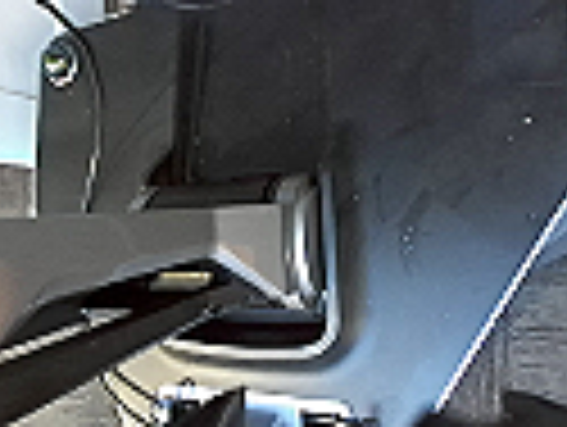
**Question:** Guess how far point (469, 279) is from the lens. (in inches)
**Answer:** Approximately 13.9in.

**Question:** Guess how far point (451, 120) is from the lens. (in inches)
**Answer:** Approximately 14.6in.

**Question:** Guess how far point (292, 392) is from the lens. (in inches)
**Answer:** Approximately 16.0in.

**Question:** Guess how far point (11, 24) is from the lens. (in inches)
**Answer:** Approximately 24.1in.

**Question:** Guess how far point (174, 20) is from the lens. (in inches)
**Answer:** Approximately 19.7in.

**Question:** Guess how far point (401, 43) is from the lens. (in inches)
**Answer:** Approximately 15.5in.

